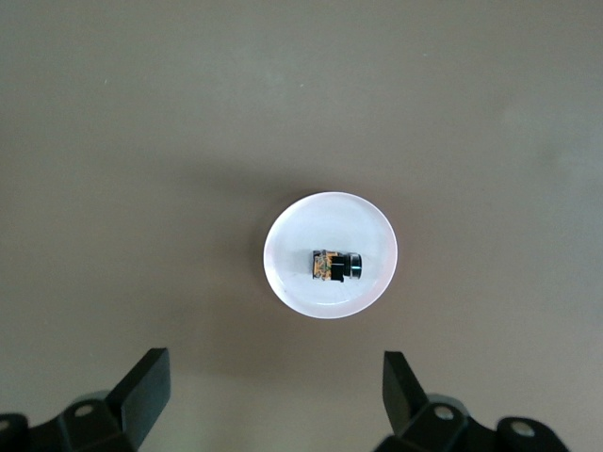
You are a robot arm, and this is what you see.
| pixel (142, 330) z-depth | 53.0 centimetres. |
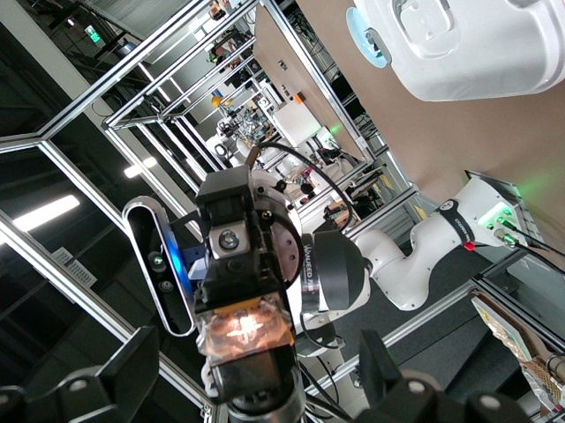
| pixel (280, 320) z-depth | 14.8 centimetres. |
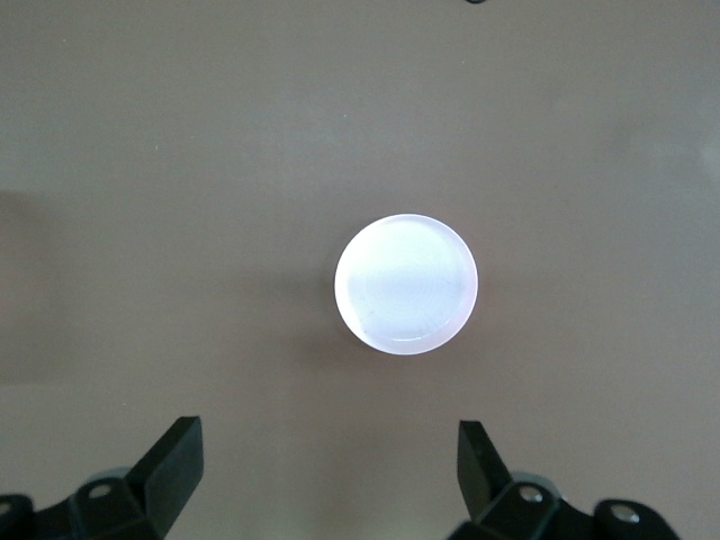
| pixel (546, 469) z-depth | 62.2 centimetres. |
